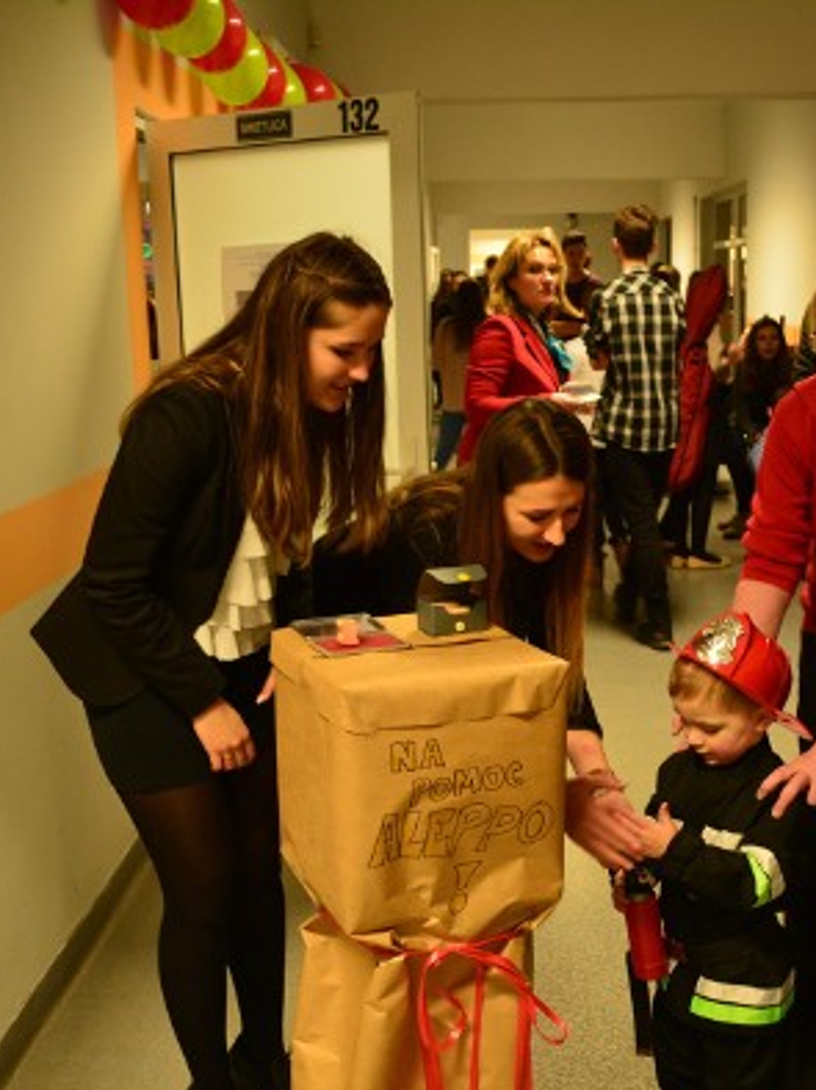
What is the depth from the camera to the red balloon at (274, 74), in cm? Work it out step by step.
Edges: (269, 42), (249, 108)
Actual size across the view ≈ 19.0 cm
Apparent size = √((269 - 249)² + (108 - 42)²) = 69 px
Focal length ≈ 1410 px
Distance from the camera = focal length · actual size / apparent size = 1410 · 19.0 / 69 = 388.3 cm
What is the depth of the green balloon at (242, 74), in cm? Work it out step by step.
Edges: (212, 94), (264, 47)
Actual size across the view ≈ 17.7 cm
Apparent size = √((264 - 212)² + (94 - 47)²) = 70 px
Distance from the camera = focal length · actual size / apparent size = 1410 · 17.7 / 70 = 356.5 cm
